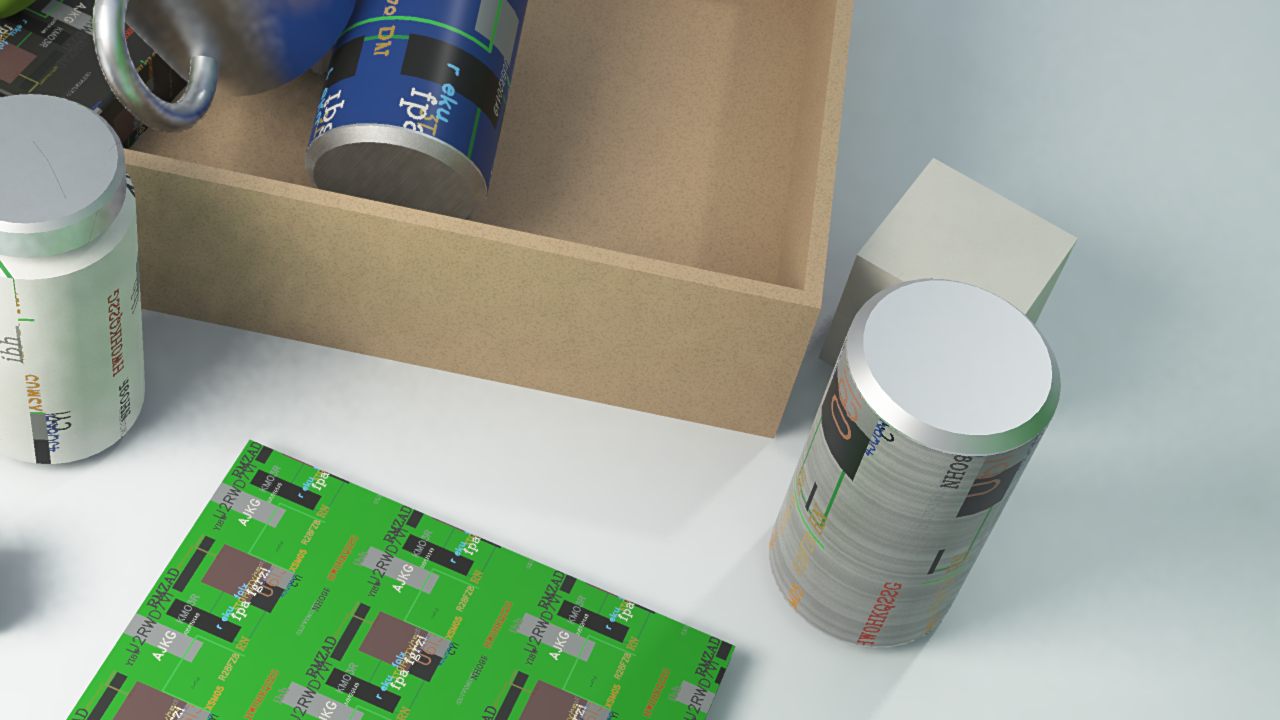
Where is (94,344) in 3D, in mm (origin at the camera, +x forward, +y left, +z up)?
(645, 169, 5)

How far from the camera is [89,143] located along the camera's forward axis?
2.025ft

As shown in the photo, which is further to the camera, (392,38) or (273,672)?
(392,38)

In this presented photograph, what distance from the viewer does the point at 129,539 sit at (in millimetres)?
678

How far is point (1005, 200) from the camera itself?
2.462 ft

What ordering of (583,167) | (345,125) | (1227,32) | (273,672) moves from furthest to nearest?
(1227,32) → (583,167) → (345,125) → (273,672)

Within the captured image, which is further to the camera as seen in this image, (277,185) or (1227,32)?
(1227,32)

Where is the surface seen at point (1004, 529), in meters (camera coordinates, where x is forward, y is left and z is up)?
(0.736, -0.129, -0.060)

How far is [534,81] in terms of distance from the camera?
2.722ft

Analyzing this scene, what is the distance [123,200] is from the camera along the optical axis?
2.040 feet

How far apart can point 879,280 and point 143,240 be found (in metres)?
0.253

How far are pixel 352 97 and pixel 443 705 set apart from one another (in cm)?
21.7

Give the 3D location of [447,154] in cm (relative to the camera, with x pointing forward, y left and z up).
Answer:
(72.1, 6.7, 7.1)

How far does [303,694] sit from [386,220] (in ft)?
0.509

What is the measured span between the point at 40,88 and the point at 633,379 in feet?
0.773

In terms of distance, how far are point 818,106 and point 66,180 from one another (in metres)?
0.285

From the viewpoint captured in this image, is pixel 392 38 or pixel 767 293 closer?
pixel 767 293

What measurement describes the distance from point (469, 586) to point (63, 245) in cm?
17.1

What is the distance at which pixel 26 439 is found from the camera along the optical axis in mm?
672

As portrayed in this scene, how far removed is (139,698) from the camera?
2.082 ft

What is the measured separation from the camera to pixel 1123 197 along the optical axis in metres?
0.846

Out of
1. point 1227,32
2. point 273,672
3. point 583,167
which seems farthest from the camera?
point 1227,32

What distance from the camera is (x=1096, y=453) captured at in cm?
76.3
